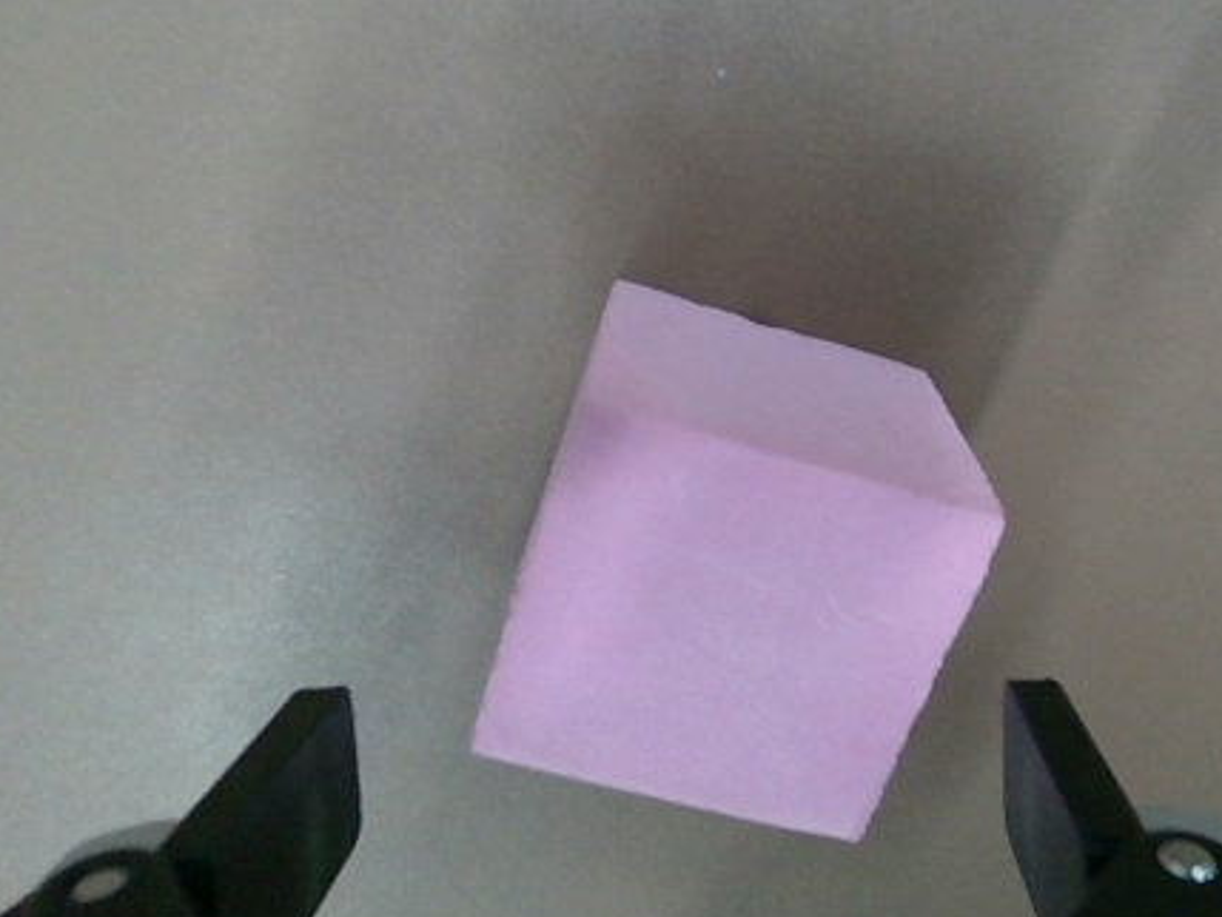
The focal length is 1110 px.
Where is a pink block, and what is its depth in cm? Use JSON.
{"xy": [770, 519], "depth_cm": 15.2}
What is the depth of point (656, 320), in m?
0.187
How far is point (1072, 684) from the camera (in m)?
0.235
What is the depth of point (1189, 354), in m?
0.212
